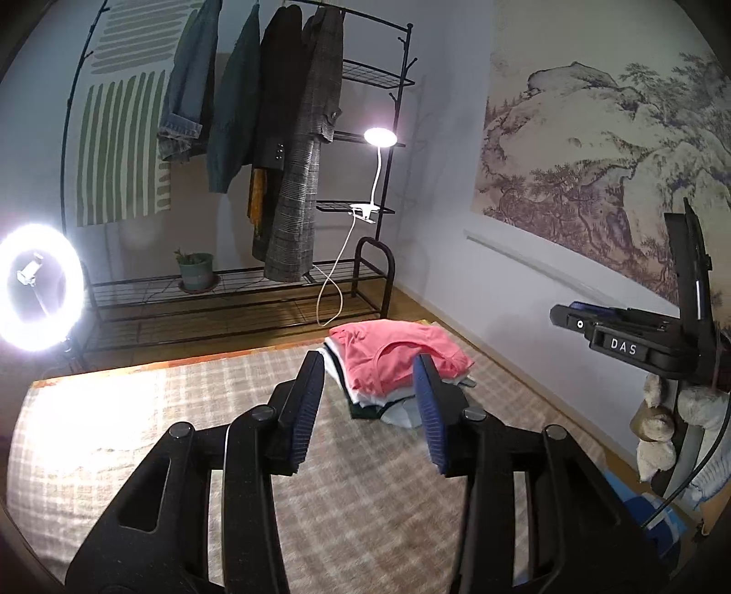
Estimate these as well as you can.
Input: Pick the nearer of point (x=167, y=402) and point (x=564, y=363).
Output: Point (x=167, y=402).
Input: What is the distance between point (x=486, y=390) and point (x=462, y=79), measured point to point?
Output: Approximately 143 cm.
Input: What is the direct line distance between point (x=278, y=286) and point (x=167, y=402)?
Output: Approximately 77 cm.
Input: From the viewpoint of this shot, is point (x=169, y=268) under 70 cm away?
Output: No.
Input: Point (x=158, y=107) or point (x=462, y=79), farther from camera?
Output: Point (x=462, y=79).
